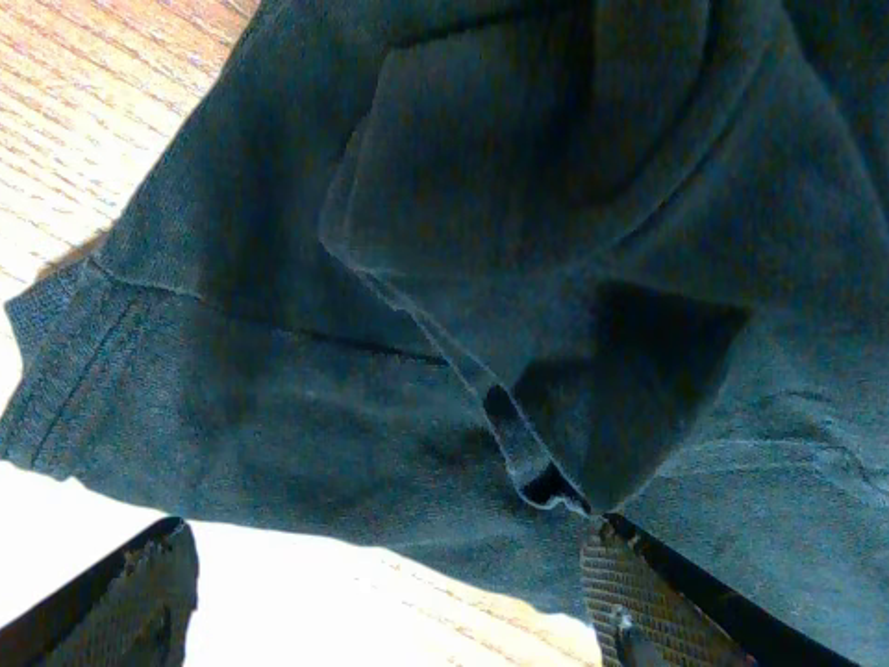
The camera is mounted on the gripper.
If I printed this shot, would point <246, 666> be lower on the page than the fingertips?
Yes.
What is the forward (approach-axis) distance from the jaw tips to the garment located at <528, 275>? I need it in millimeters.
34 millimeters.
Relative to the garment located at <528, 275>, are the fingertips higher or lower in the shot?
Lower.
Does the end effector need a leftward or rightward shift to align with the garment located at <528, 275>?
Right.
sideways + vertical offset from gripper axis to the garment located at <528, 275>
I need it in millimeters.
26 millimeters right, 33 millimeters up.
